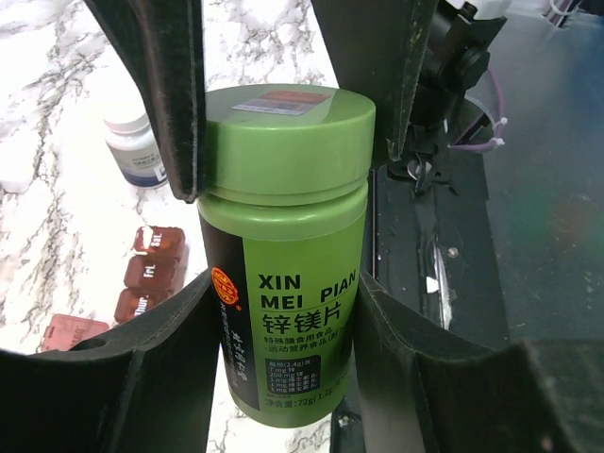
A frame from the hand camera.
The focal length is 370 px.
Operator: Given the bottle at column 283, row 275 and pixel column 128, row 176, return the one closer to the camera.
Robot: bottle at column 283, row 275
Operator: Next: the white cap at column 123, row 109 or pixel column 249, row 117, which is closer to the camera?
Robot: pixel column 249, row 117
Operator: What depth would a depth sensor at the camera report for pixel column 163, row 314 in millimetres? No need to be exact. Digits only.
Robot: 96
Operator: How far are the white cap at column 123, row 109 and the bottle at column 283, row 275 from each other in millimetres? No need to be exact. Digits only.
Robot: 269
